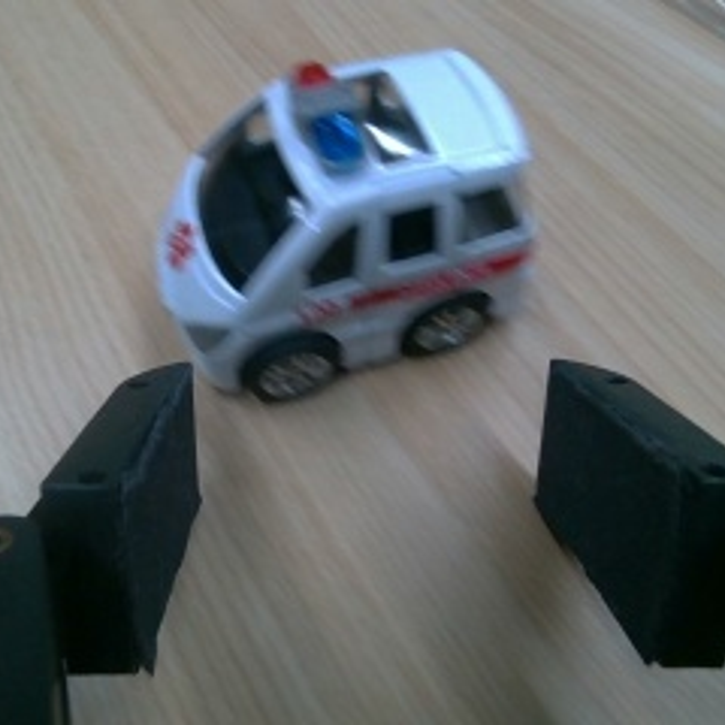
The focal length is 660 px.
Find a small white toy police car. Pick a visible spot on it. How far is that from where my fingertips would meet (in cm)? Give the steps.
Where the fingertips would meet: at (364, 412), depth ≈ 11.2 cm
Small white toy police car: at (354, 215), depth ≈ 9.9 cm
Ahead = object depth - fingertip depth = 9.9 - 11.2 = -1.3 cm
Right of the fingertips ≈ -0.3 cm
Down from the fingertips ≈ -3.1 cm
Straight-line distance = √(ahead² + right² + down²) = √((-1.3)² + (-0.3)² + (-3.1)²) = 3.4 cm
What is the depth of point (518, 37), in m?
0.17
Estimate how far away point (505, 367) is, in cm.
12.2
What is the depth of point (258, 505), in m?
0.11
